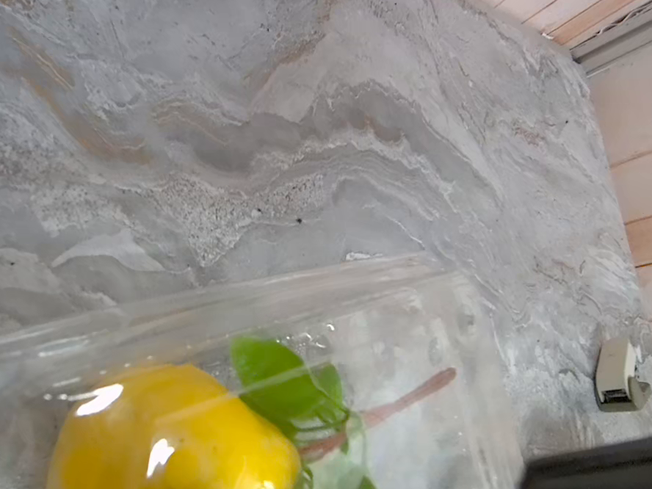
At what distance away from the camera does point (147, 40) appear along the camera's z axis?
0.20 m

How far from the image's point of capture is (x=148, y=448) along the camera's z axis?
103mm

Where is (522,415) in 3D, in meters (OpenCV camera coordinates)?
(0.128, 0.108, 0.339)

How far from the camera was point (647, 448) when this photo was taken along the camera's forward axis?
86 millimetres

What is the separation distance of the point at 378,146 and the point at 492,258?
0.408 feet

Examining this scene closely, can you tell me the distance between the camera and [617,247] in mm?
586

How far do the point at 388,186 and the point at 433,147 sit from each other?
0.06m

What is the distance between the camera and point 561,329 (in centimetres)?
41.8

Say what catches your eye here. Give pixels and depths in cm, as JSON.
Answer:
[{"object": "yellow-fruit box lid", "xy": [432, 379], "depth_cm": 27.4}]

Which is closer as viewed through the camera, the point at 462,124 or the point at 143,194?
the point at 143,194

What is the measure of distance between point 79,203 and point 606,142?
0.71m

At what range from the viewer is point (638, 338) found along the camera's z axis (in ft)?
1.85

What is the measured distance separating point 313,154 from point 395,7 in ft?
0.49

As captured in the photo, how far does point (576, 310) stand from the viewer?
450mm

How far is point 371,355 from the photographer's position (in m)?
0.24

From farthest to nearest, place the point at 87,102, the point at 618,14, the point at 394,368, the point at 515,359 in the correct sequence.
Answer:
1. the point at 618,14
2. the point at 515,359
3. the point at 394,368
4. the point at 87,102

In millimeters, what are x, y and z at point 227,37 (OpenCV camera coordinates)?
(-46, -86, 228)

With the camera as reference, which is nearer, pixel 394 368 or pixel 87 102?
pixel 87 102
